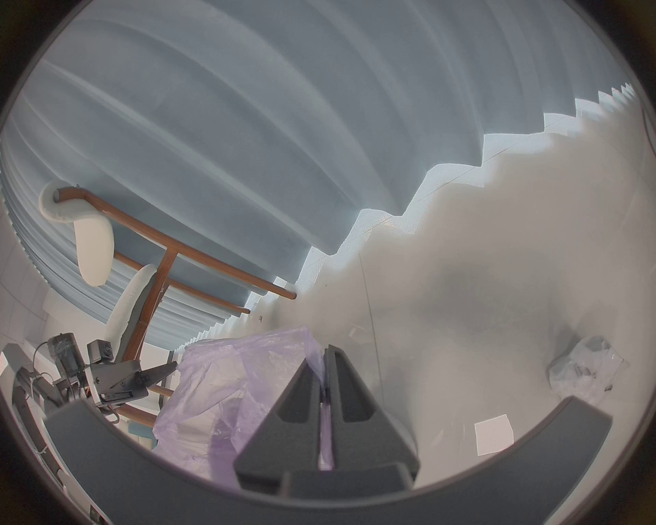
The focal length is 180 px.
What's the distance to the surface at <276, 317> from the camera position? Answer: 61.9 centimeters.
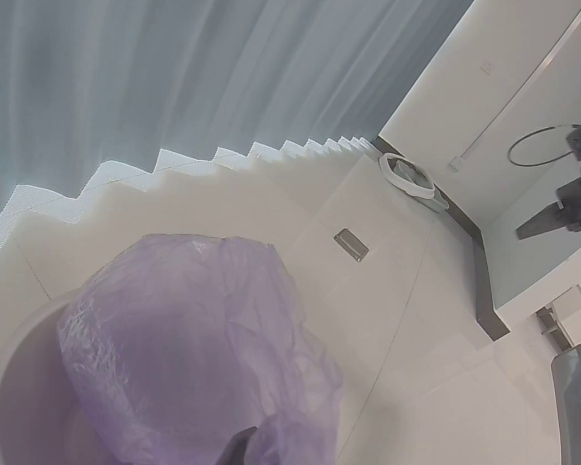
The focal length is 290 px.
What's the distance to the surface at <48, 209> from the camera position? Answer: 50.2 centimeters.
